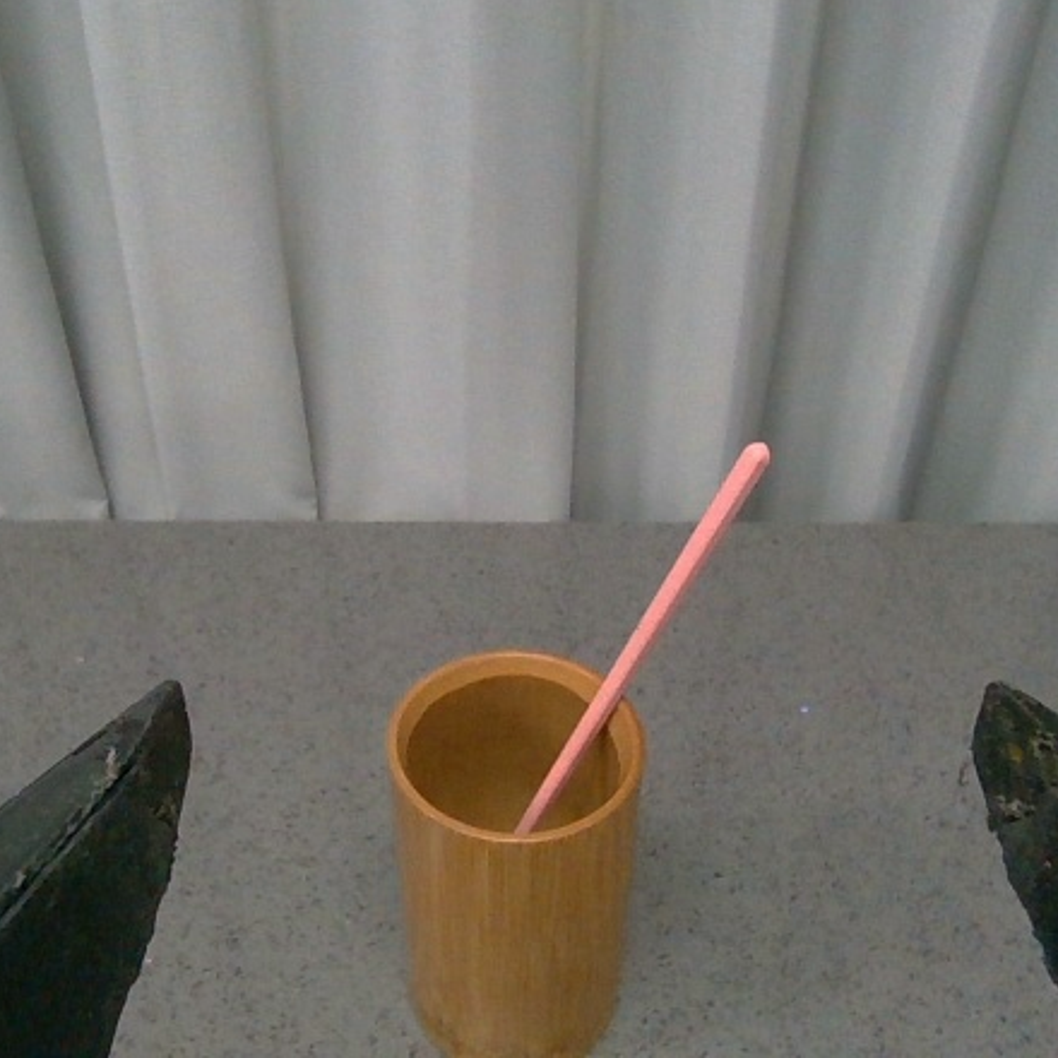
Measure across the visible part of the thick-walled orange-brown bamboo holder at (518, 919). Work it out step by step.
Real size ≈ 7.2 cm
Edge pixels: (400, 854), (633, 854)
Apparent size = 633 - 400 = 233 px
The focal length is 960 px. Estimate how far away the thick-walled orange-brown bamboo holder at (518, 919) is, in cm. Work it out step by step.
Distance = focal length × real size / apparent size = 960 × 7.2 / 233 = 29.7 cm
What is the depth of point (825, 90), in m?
0.545
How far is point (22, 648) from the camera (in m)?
0.528
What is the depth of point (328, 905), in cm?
39.0
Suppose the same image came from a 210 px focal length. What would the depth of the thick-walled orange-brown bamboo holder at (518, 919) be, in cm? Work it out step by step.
Distance = focal length × real size / apparent size = 210 × 7.2 / 233 = 6.5 cm
